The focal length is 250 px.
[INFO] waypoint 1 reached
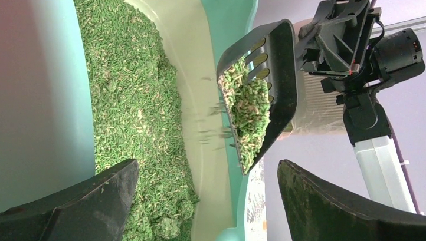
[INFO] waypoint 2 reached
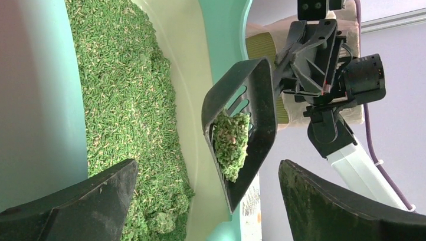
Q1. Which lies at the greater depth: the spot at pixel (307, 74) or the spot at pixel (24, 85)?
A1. the spot at pixel (307, 74)

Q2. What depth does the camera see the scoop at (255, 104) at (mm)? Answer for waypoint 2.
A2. 251 millimetres

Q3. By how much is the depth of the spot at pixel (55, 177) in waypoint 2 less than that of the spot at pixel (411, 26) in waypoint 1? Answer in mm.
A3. 701 millimetres

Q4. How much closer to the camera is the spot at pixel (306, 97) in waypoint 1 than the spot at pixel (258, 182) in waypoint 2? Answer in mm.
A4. 430 millimetres

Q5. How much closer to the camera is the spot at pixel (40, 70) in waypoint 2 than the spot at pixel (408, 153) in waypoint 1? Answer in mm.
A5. 649 millimetres

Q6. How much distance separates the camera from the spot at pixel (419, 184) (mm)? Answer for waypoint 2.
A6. 723 millimetres

